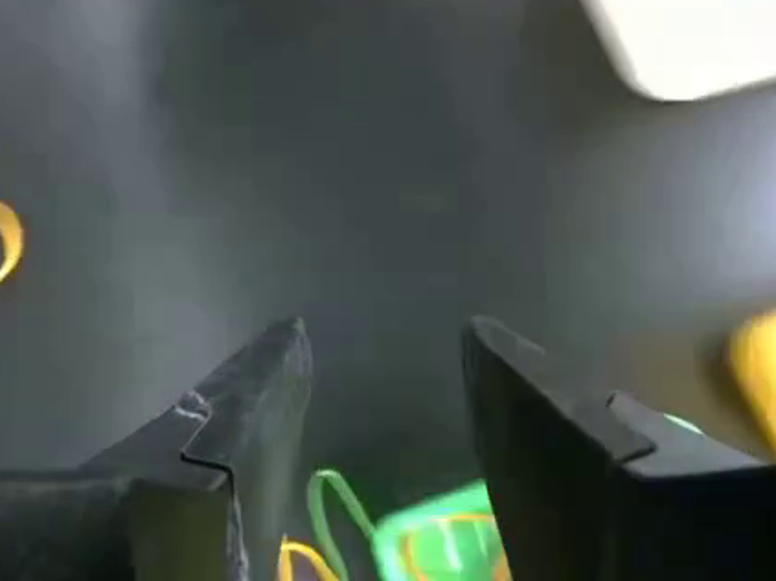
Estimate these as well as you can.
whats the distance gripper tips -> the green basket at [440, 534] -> 4.3in
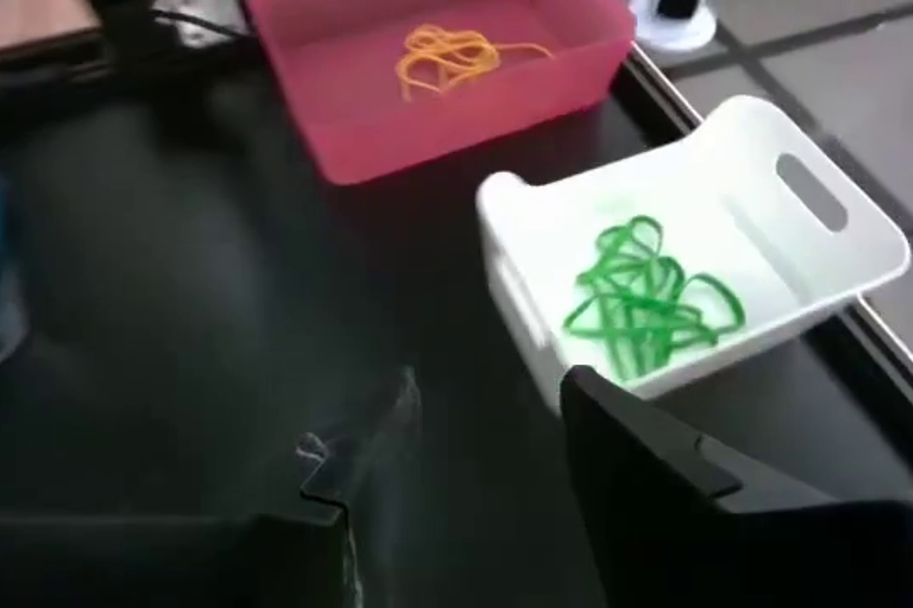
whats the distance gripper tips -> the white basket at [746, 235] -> 12.8in
